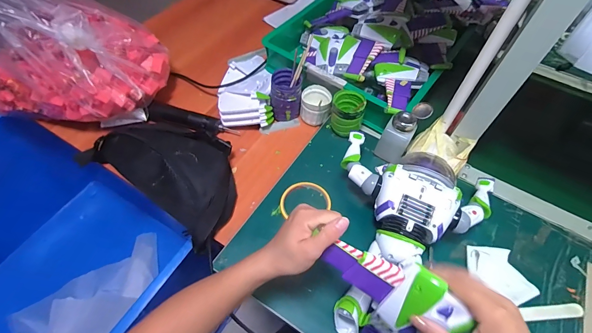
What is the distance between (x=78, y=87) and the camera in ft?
1.880

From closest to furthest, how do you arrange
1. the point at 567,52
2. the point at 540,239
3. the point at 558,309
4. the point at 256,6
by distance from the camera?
the point at 567,52, the point at 558,309, the point at 540,239, the point at 256,6

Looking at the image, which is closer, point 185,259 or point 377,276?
point 377,276

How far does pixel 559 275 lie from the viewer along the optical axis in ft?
1.682

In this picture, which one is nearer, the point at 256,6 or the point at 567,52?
the point at 567,52

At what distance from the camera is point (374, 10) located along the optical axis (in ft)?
2.352

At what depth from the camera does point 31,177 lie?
835 millimetres

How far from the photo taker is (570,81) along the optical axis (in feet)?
2.588

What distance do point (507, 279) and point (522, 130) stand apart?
1206 millimetres

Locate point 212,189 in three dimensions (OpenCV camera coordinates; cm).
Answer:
(-14.1, 3.8, 52.7)

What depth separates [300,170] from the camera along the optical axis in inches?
23.68

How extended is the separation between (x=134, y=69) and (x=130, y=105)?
0.247ft

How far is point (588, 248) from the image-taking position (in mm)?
538

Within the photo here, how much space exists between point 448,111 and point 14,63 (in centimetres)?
76.8

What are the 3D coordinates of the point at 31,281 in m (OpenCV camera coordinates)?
(-0.771, 0.333, 0.902)

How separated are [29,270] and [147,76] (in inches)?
28.79

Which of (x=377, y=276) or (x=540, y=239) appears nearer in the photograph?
(x=377, y=276)

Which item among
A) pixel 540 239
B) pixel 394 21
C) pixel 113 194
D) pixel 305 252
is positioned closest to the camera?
pixel 305 252

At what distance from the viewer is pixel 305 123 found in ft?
2.202

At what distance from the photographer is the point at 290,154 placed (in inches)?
25.13

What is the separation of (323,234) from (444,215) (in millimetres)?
243

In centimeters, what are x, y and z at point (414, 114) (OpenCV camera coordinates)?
(21.0, -9.2, 55.0)

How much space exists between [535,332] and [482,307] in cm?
28.1
